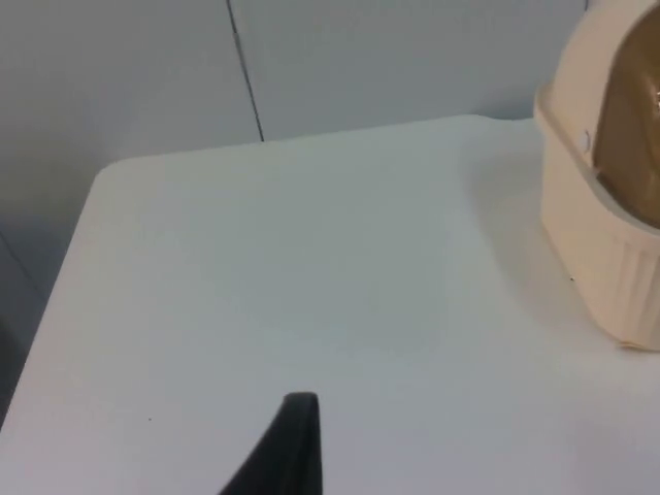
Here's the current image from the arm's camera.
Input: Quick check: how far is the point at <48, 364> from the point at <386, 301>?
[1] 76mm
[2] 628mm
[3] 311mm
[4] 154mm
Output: [3]
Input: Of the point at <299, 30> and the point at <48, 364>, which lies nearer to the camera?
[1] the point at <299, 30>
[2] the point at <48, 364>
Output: [2]
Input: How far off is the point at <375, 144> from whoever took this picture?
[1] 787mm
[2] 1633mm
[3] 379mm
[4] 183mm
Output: [1]
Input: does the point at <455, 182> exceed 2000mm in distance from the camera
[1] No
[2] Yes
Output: [1]
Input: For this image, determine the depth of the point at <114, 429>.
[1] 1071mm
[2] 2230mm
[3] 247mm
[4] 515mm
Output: [4]
